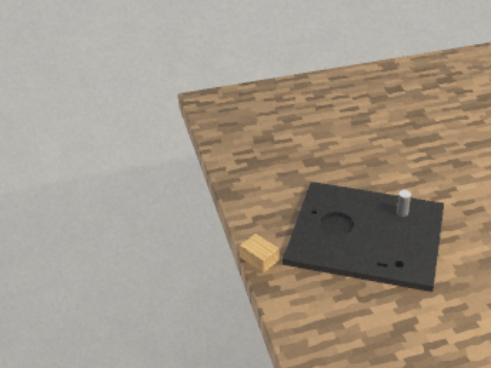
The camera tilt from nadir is 50°.
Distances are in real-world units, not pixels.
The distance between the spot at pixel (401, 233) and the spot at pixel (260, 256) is 18 centimetres.
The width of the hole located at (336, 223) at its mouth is 4 centimetres.
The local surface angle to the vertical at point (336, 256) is 90°.
